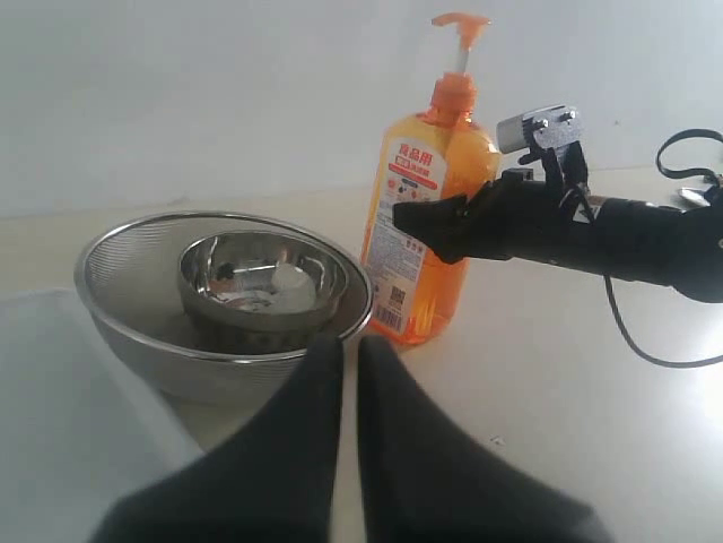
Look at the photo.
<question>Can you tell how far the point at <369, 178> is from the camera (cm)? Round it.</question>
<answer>I'd say 89 cm.</answer>
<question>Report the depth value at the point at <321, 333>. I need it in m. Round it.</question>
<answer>It's 0.43 m away.</answer>
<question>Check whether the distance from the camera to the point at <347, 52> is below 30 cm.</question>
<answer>Nope.</answer>
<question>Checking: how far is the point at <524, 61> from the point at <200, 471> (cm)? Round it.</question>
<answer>Somewhere around 102 cm.</answer>
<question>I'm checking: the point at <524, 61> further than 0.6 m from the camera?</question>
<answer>Yep.</answer>
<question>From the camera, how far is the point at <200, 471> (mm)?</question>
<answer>Roughly 66 mm.</answer>
